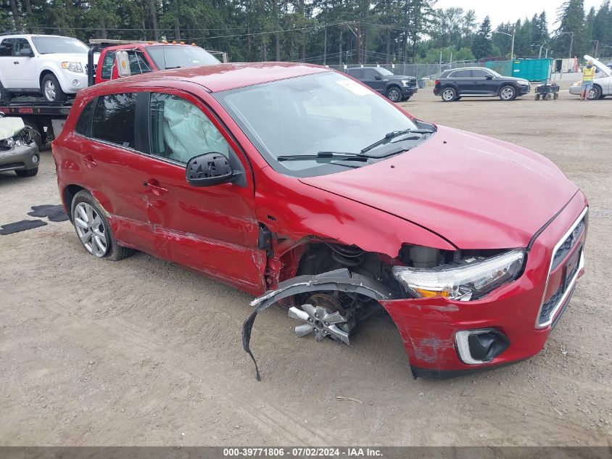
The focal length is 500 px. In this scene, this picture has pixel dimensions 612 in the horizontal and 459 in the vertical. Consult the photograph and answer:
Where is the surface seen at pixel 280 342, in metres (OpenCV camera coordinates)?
(-0.18, 0.79, 3.50)

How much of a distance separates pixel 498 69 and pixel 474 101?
21456 mm

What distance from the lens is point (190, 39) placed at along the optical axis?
54.8 metres

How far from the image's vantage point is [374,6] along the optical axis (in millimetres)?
75181

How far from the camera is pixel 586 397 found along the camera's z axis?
2.75 metres

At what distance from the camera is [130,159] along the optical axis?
4.10 m

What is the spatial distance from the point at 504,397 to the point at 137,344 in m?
2.47

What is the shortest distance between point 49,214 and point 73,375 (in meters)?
4.31

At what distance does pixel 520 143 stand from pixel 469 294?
9155 mm

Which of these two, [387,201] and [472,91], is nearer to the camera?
[387,201]

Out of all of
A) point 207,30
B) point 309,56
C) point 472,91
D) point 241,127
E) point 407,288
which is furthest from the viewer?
point 309,56

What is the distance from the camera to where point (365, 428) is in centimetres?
266

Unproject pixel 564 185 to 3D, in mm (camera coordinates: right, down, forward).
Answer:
(1712, -293, 3307)

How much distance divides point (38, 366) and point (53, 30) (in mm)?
43396

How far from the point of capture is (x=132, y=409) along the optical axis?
9.62ft

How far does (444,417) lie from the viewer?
8.83ft

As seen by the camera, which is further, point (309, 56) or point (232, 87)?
point (309, 56)

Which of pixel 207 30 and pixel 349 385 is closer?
pixel 349 385

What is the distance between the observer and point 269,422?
2754mm

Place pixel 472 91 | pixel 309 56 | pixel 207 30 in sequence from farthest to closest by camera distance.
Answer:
pixel 309 56
pixel 207 30
pixel 472 91

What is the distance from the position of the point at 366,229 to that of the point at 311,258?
0.67 m

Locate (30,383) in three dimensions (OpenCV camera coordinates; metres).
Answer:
(-1.78, 1.00, 3.23)

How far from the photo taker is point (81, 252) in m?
5.40
